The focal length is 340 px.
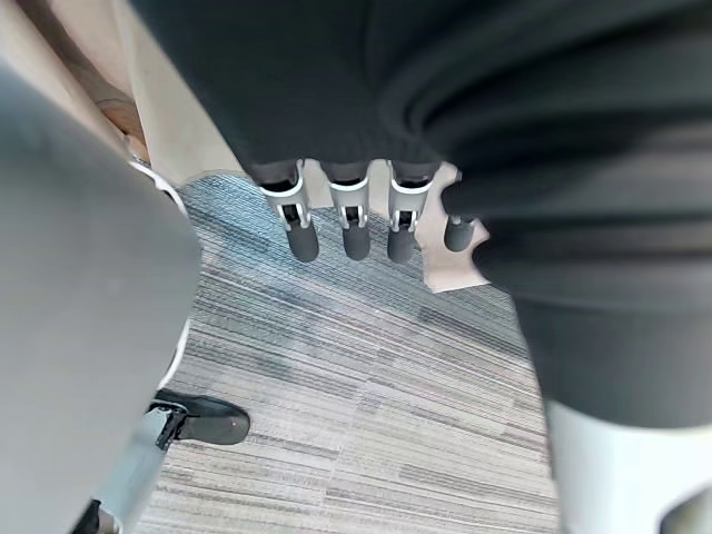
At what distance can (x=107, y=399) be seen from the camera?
0.305 feet

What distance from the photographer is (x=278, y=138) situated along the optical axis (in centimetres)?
8.6

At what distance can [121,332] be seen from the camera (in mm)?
96

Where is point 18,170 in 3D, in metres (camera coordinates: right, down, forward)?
(-0.071, -0.022, 0.069)

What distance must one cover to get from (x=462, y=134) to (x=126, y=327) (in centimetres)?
10.1

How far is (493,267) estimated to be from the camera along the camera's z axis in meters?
0.068

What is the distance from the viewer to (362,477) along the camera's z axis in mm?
698

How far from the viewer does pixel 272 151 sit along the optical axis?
9.1cm

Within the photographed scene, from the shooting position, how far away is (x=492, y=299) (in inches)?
27.90

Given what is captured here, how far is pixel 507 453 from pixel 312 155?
0.903 metres

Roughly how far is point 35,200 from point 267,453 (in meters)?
0.671

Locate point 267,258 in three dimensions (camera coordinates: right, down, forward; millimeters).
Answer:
(-166, -32, 570)

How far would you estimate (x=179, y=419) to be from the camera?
1.800 feet

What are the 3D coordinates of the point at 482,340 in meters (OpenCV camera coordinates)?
(0.250, 0.136, 0.720)

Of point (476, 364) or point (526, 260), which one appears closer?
point (526, 260)

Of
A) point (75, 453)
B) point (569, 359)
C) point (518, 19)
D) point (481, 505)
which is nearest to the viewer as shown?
point (518, 19)

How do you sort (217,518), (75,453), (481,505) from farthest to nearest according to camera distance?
(481,505) > (217,518) > (75,453)

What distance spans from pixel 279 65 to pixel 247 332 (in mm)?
566

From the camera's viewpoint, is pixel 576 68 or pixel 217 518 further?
pixel 217 518

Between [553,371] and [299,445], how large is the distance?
673 mm

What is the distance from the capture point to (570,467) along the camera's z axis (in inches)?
2.92

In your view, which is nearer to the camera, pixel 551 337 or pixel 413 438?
pixel 551 337
